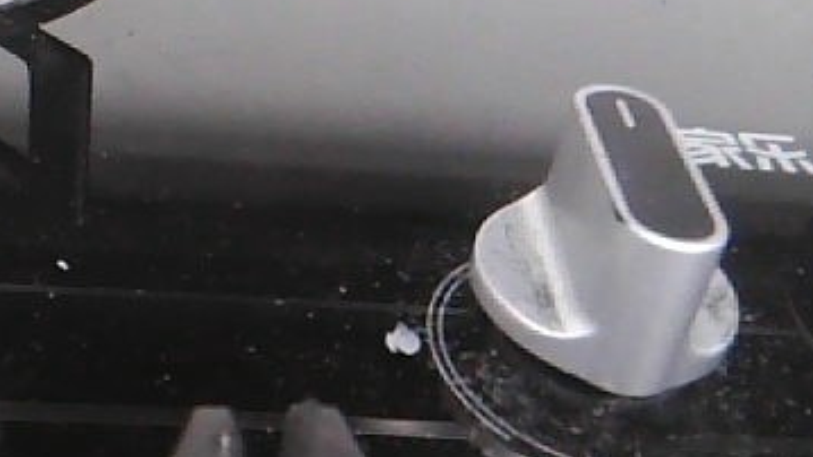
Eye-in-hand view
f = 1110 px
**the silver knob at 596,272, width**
Side to side, the width of the silver knob at 596,272 is about 3.8 centimeters.

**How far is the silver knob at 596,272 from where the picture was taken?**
The silver knob at 596,272 has a depth from the camera of 16.9 centimeters.

